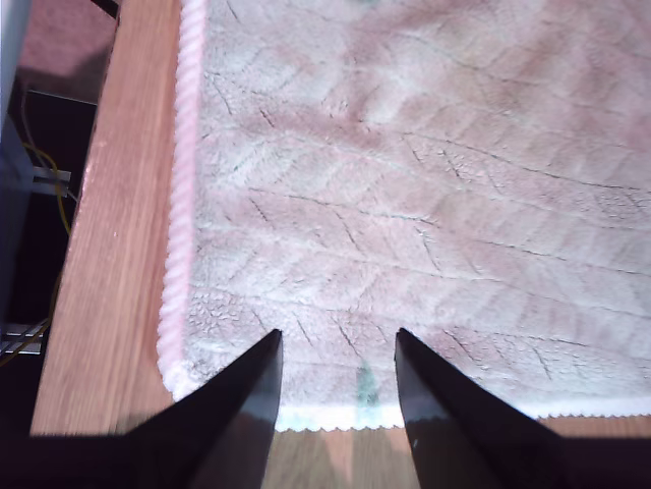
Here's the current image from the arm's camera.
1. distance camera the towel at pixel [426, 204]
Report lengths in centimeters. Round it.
20 cm.
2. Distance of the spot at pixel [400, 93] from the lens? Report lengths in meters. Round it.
0.21 m.
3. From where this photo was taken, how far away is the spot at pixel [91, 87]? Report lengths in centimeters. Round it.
83 cm.
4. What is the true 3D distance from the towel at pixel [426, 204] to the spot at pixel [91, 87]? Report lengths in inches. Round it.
33 in.
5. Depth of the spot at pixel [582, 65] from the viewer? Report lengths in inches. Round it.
10 in.
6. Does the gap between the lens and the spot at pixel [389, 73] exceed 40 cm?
No.
